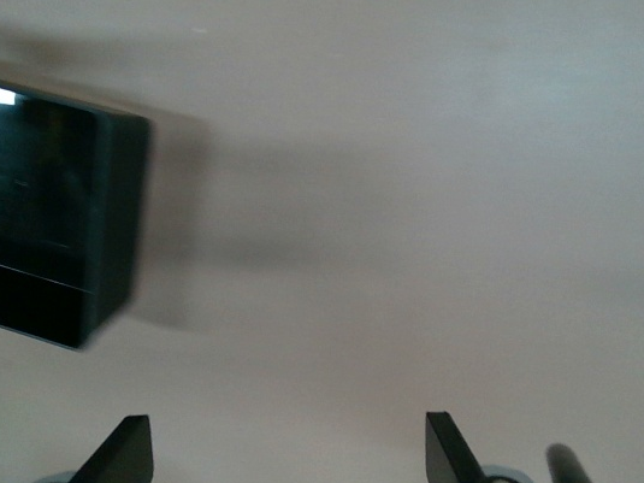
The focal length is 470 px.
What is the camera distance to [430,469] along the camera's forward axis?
5.55 inches

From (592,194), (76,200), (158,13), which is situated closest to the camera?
(592,194)

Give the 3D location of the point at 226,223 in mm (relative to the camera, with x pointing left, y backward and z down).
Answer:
(103, -507, -19)

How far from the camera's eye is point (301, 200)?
48.6 cm

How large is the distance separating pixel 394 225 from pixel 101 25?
1.191 ft

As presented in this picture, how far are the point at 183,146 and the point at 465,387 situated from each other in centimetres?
39.8

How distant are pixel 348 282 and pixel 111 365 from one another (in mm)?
323

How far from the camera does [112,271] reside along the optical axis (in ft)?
1.55

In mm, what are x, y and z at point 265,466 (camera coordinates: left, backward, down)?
(70, -571, 280)

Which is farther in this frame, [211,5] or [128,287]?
[128,287]

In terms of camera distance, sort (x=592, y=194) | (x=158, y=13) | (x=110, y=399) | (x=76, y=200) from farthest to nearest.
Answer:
(x=110, y=399)
(x=76, y=200)
(x=158, y=13)
(x=592, y=194)

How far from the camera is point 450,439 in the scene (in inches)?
5.04

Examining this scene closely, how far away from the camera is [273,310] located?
1.711 feet

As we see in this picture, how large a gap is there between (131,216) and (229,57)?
192 mm

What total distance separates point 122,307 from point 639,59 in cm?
56.6

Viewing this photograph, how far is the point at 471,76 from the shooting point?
1.416 feet

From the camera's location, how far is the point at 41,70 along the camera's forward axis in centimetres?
49.8

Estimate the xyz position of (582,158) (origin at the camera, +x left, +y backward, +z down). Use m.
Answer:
(-0.241, -0.432, -0.077)

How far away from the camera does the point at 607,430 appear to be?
48.7 cm

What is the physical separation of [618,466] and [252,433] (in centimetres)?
41.1

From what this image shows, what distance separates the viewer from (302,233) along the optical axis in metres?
0.49

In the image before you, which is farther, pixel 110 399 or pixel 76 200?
pixel 110 399

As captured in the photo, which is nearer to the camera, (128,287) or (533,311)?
(533,311)
